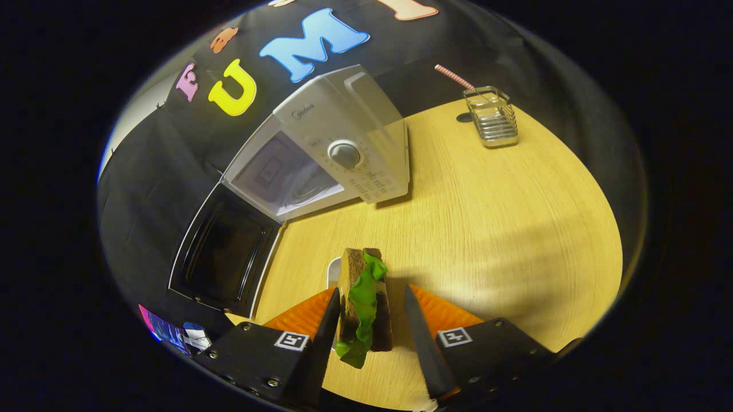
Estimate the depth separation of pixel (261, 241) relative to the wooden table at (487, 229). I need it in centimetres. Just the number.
23.9
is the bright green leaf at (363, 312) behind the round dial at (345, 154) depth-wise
nope
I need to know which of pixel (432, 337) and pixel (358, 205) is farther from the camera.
pixel (358, 205)
